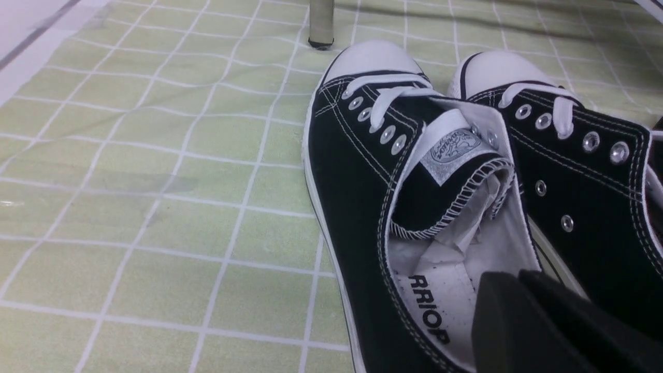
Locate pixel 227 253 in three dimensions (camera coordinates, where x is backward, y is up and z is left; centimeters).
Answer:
(-25.4, -3.3, 5.8)

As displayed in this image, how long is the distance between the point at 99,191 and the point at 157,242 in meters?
0.055

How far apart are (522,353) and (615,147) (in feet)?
0.511

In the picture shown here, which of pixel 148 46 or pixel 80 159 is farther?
pixel 148 46

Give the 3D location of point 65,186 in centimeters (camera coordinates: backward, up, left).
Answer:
(-27.9, 0.4, 15.9)

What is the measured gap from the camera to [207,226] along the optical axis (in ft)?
0.871

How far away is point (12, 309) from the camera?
0.222 m

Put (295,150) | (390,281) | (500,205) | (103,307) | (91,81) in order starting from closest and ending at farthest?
(390,281) → (500,205) → (103,307) → (295,150) → (91,81)

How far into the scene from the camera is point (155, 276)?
0.789ft

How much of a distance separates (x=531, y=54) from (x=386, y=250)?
1.107 feet

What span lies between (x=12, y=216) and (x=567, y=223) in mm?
293

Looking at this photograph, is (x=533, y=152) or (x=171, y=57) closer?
(x=533, y=152)

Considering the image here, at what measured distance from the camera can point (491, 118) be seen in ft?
0.677

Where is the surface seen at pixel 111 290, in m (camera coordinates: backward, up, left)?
(-0.233, -0.049, 0.111)

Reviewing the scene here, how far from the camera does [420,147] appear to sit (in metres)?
0.209

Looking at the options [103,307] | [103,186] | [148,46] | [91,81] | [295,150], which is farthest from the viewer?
[148,46]

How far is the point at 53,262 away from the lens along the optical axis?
0.241 m

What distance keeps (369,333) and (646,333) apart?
4.40 inches

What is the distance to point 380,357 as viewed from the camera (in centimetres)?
17.5

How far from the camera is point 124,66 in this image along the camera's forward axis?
1.212ft

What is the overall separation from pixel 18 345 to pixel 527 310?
0.219 m

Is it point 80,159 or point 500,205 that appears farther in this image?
point 80,159

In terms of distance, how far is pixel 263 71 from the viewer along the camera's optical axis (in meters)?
0.379
